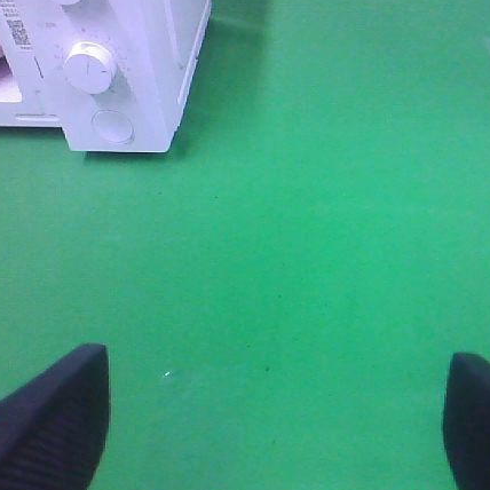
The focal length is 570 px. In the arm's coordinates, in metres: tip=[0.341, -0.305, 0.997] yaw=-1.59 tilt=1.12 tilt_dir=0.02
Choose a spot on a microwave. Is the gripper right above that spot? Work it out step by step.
Microwave: pixel (145, 53)
Going straight down, the gripper lands: below the picture
Gap right in the picture ≈ -0.108 m
Gap up in the picture ≈ 0.352 m
Picture right, in the arm's axes = (cos(yaw), sin(yaw)) = (cos(-1.59), sin(-1.59)) = (-0.019, -1.000)
Picture up, in the arm's axes = (-sin(yaw), cos(yaw)) = (1.000, -0.019)
Move = gap right × picture right + gap up × picture up = -0.108 × (-0.019, -1.000) + 0.352 × (1.000, -0.019) = (0.354, 0.101) m
Target = tip + move = (0.341, -0.305) + (0.354, 0.101) = (0.695, -0.204) m
Length of the move = √(0.354² + 0.101²) = 0.368 m
Lined up (within 0.02 m)? 0.368 ≥ 0.02, so no
